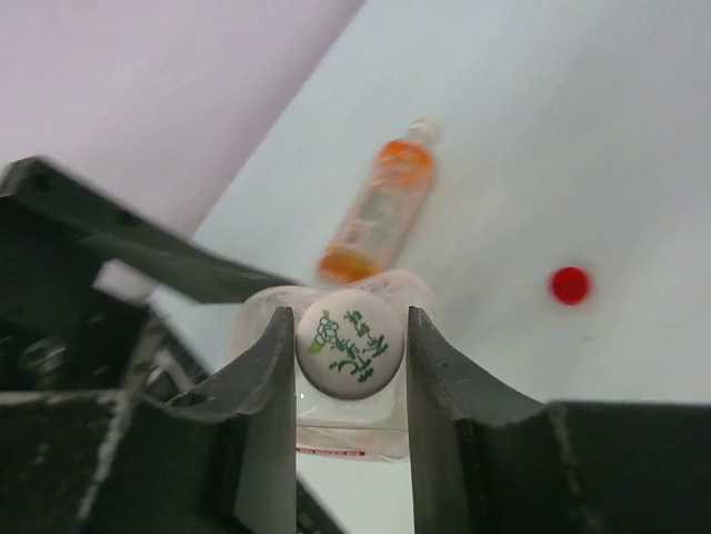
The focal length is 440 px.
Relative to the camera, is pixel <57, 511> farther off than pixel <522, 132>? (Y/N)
N
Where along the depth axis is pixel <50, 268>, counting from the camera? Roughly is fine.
18 centimetres
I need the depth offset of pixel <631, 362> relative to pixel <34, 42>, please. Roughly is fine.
-21 centimetres
